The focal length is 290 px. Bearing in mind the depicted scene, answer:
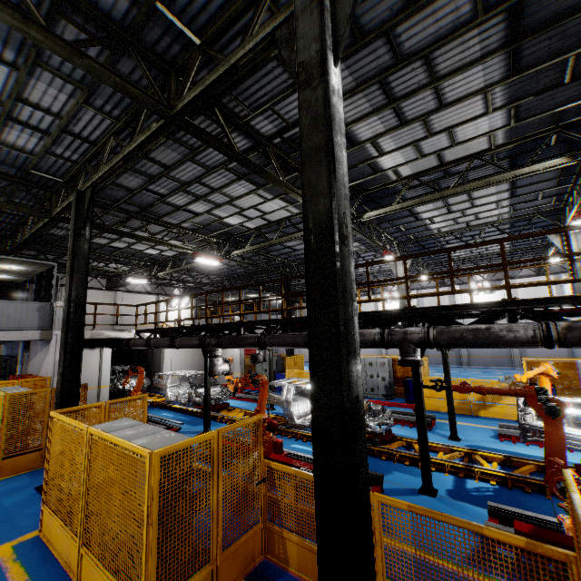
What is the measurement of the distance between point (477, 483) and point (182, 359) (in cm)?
1907

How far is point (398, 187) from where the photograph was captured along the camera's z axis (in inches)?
446

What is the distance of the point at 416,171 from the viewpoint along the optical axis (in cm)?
1022

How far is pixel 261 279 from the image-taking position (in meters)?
28.6

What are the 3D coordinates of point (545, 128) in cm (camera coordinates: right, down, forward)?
(722, -460, 824)

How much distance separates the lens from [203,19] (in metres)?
5.12

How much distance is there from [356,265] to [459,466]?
5740mm

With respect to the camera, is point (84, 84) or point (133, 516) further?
point (84, 84)

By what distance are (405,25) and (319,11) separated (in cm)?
293

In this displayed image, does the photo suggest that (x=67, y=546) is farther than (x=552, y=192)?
No

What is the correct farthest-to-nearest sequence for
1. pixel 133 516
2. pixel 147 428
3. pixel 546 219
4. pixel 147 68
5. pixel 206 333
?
pixel 546 219
pixel 206 333
pixel 147 68
pixel 147 428
pixel 133 516

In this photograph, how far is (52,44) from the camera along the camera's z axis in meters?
4.31

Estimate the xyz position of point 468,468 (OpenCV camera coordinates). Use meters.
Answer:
(4.42, 4.42, 7.20)

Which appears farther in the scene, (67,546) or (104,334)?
(104,334)

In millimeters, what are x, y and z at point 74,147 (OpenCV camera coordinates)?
(-6210, -4118, 8367)

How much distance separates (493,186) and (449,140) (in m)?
4.25

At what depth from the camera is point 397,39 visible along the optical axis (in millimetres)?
5590

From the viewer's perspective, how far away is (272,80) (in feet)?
21.0

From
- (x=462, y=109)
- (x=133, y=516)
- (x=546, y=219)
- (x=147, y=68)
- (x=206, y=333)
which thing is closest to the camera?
(x=133, y=516)

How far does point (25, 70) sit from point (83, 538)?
869cm

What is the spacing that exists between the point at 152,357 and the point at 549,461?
21973 mm

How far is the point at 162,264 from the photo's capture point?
21656 mm

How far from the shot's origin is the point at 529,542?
2916 mm
